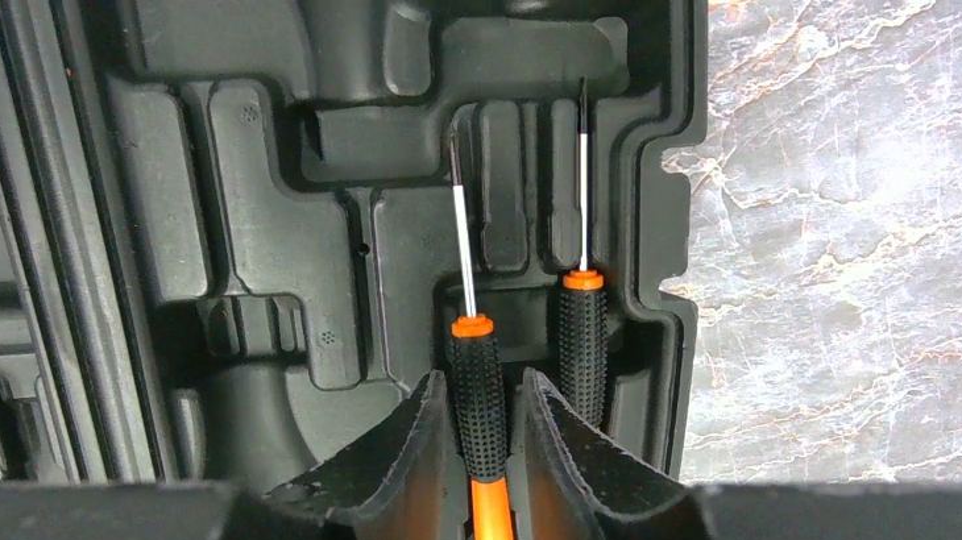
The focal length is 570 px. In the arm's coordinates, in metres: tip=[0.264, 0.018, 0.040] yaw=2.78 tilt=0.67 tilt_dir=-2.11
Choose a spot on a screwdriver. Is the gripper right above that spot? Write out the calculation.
Screwdriver: at (475, 358)
Going straight down, the gripper lands at: (485, 383)
Gap right in the picture ≈ -0.002 m
Gap up in the picture ≈ 0.007 m
Picture right, in the arm's axes = (cos(yaw), sin(yaw)) = (cos(2.78), sin(2.78)) = (-0.935, 0.354)
Picture up, in the arm's axes = (-sin(yaw), cos(yaw)) = (-0.354, -0.935)
Move = gap right × picture right + gap up × picture up = -0.002 × (-0.935, 0.354) + 0.007 × (-0.354, -0.935) = (-0.001, -0.007) m
New position = tip + move = (0.264, 0.018) + (-0.001, -0.007) = (0.263, 0.011) m
Length of the move = √((-0.001)² + (-0.007)²) = 0.007 m
Lined up (within 0.02 m)? 0.007 < 0.02, so yes
